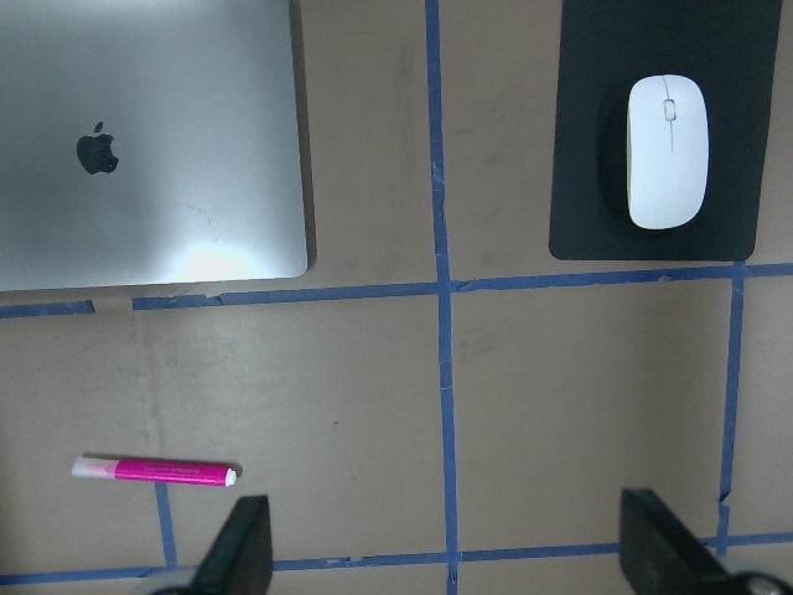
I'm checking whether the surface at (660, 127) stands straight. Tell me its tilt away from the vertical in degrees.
81

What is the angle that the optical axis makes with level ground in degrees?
79

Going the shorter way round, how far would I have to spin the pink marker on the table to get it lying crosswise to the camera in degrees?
3

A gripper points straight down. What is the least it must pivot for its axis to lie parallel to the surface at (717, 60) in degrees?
90

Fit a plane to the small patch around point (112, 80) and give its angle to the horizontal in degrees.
0

